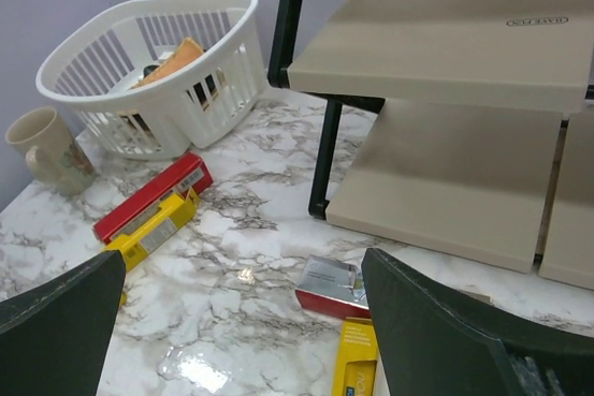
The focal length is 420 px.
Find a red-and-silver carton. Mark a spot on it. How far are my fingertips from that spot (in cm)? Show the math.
Where the fingertips would meet: at (241, 258), depth ≈ 14.9 cm
Red-and-silver carton: at (333, 284), depth ≈ 44.7 cm
Forward = object depth - fingertip depth = 44.7 - 14.9 = 29.8 cm
Right of the fingertips ≈ 8.5 cm
Down from the fingertips ≈ 6.7 cm
Straight-line distance = √(forward² + right² + down²) = √(29.8² + 8.5² + 6.7²) = 31.7 cm
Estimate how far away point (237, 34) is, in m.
0.65
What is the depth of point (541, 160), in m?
0.49
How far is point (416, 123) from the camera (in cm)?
59.2
